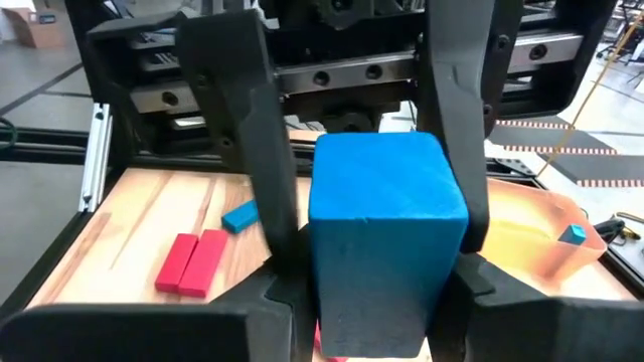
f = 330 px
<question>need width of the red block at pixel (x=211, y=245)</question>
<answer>3.1 cm</answer>
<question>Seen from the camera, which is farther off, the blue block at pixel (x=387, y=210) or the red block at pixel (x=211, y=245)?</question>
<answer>The red block</answer>
